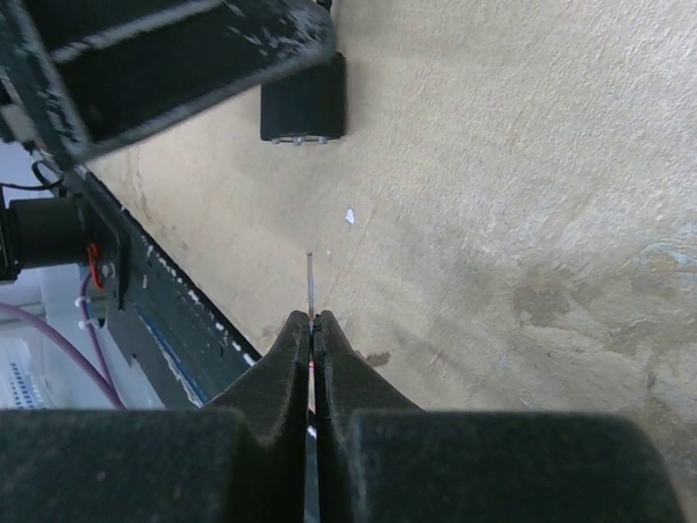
[request] If I'm looking through this camera, how far away is point (557, 55)?
a) 2 cm
b) 13 cm
c) 4 cm
d) 7 cm
[reply] b
[request] How far into the scene is point (237, 176), counting from the camera?
a) 26 cm
b) 53 cm
[reply] a
[request] Point (293, 24) closer than point (690, 256)?
a) No
b) Yes
[reply] a
[request] camera to point (583, 326) distance pls
a) 6 cm
b) 13 cm
c) 3 cm
d) 1 cm
[reply] b
[request] Please tell me the depth of point (539, 98) as seen from the camera.
a) 13 cm
b) 6 cm
[reply] a
[request] What depth would a depth sensor at the camera report for point (634, 343)?
a) 12 cm
b) 50 cm
c) 25 cm
d) 6 cm
[reply] a
